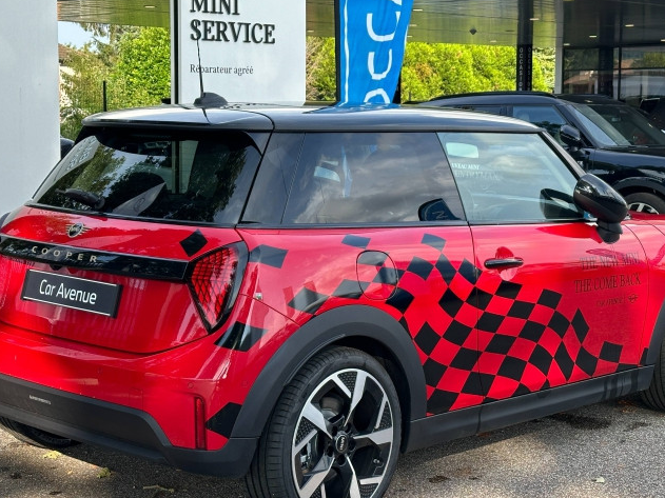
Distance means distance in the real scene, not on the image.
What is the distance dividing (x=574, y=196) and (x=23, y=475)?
2.83m

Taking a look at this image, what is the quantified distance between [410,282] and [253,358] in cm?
82

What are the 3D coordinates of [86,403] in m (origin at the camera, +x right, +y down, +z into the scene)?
(-0.89, 0.56, 3.98)

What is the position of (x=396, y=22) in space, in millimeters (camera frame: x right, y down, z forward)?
(477, -1681, 8074)

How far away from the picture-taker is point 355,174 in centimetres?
439

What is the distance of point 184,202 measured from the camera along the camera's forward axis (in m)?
4.11

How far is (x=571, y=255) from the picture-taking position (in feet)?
16.5

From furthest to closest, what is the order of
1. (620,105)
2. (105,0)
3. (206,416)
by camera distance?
(105,0) → (620,105) → (206,416)

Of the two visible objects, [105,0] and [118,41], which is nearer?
[105,0]

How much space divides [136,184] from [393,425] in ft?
4.55

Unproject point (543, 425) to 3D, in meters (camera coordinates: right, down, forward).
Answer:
(1.10, 0.92, 5.73)

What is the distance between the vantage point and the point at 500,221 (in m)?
4.84

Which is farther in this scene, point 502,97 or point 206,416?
point 502,97

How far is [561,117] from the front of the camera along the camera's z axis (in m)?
11.8

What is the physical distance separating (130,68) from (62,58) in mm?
13888

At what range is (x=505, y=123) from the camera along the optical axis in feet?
16.8

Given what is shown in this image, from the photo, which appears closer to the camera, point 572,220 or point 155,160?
point 155,160

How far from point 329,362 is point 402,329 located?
0.38 meters

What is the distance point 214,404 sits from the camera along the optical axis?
3794 millimetres

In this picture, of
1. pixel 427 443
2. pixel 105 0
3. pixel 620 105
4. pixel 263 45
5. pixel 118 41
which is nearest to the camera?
pixel 427 443

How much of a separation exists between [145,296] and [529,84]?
27997 millimetres

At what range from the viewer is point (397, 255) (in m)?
4.33

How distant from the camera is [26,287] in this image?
4261 millimetres
